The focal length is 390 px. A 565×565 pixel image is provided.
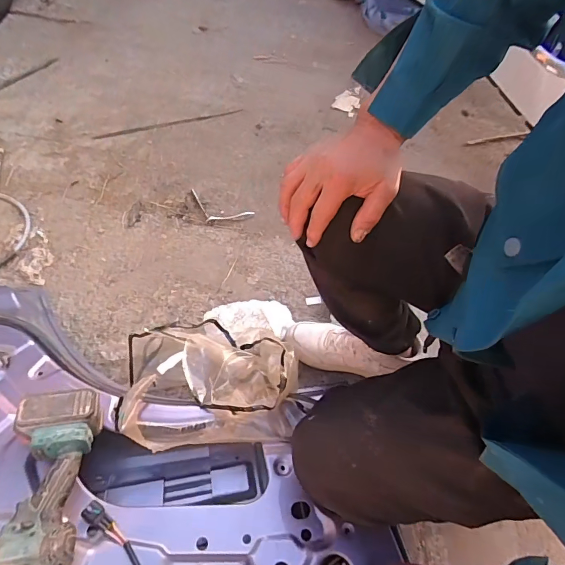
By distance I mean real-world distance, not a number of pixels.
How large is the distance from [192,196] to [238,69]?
670 mm

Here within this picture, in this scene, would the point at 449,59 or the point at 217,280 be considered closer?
the point at 449,59

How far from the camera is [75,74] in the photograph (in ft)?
4.982

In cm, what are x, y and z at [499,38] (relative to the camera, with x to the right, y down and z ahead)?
(21.6, -24.2, 38.5)

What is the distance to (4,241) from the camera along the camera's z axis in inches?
41.76

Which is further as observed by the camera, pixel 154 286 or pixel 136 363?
pixel 154 286

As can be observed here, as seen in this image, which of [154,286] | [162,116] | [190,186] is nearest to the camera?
[154,286]

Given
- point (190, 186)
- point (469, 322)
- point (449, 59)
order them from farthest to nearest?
point (190, 186)
point (449, 59)
point (469, 322)

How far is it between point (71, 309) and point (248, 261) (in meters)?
0.454

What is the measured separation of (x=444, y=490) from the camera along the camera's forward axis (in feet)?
1.513

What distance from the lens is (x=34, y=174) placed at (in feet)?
4.012

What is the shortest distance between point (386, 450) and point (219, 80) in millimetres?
1450

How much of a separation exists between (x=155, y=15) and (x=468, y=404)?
1965mm

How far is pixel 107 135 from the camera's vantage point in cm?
132.8

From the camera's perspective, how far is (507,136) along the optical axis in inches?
53.21

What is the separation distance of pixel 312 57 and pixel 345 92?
268 millimetres

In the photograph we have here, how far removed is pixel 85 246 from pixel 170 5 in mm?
1320

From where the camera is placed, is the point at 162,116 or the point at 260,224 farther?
the point at 162,116

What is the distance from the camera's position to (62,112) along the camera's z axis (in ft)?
4.587

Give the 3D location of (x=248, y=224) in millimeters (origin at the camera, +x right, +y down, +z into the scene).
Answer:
(-100, -170, 1140)

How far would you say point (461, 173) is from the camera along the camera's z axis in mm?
1330

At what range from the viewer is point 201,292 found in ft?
3.251

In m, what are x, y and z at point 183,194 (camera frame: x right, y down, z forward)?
(-0.307, -0.273, 1.208)
